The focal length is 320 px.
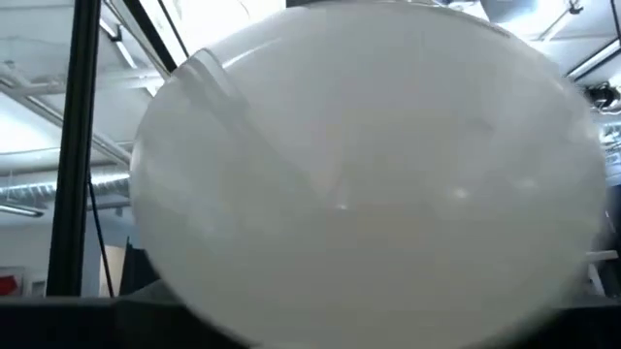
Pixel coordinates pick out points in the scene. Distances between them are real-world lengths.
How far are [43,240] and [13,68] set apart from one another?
8.211ft

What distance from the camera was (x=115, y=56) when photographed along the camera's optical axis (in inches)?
98.79

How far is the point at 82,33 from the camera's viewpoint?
0.563 m

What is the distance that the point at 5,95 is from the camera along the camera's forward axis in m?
2.405

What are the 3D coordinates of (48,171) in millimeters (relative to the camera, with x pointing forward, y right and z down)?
(3414, -2919, -46)

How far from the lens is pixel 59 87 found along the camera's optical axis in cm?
246.9

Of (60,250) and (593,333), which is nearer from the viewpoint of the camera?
(593,333)

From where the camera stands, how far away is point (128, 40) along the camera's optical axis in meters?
2.385

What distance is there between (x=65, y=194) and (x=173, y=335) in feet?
1.919

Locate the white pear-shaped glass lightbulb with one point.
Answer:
(374, 170)

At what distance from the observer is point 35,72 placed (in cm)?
231.0

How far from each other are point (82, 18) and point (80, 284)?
46.6 cm

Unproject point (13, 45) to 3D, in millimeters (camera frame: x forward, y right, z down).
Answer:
(2102, -2025, -876)

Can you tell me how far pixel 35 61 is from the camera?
7.364 ft

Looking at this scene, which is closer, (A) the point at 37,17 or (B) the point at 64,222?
(B) the point at 64,222

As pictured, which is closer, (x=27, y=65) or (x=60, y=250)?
(x=60, y=250)

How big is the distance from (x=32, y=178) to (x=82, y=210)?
386.3 centimetres

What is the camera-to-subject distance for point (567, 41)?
2.945 m
